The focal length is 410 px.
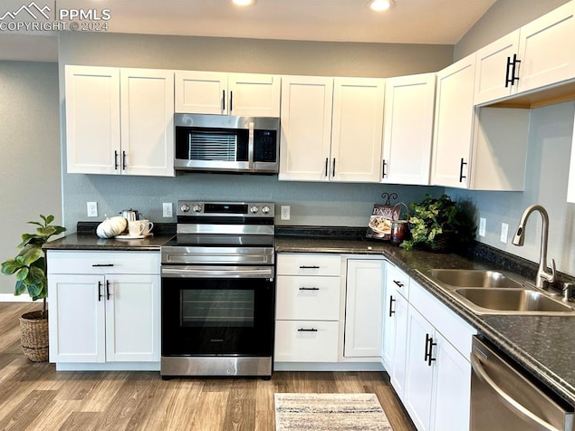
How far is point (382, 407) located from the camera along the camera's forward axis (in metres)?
2.59

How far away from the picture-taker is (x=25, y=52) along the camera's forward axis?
3.80 meters

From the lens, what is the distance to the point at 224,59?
128 inches

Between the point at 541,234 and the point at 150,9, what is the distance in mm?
2845

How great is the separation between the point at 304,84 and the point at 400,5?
83cm

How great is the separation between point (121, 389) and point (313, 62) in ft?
9.09

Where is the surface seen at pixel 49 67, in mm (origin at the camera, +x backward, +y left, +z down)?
(-4124, 2387, -1484)

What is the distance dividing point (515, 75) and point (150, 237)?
2572mm

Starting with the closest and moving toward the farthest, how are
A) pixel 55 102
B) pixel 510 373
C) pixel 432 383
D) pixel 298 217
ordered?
pixel 510 373, pixel 432 383, pixel 298 217, pixel 55 102

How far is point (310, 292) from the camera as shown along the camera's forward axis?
291 centimetres

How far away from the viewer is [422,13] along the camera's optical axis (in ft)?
9.45

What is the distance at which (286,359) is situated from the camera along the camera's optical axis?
295 cm

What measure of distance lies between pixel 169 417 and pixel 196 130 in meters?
1.87

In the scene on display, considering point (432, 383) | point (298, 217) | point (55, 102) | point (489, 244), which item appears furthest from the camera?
point (55, 102)

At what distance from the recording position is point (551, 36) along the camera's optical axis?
1.67m

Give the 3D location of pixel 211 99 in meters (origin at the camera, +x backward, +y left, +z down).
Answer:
(-2.99, 0.55, -0.84)

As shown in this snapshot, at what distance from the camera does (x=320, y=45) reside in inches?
129

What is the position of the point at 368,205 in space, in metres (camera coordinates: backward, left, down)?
(-3.47, -0.69, -0.09)

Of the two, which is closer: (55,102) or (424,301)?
(424,301)

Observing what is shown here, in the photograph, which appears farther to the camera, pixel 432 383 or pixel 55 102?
pixel 55 102

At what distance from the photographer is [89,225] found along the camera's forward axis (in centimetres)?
332

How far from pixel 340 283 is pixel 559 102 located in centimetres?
167

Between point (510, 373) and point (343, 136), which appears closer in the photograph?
point (510, 373)
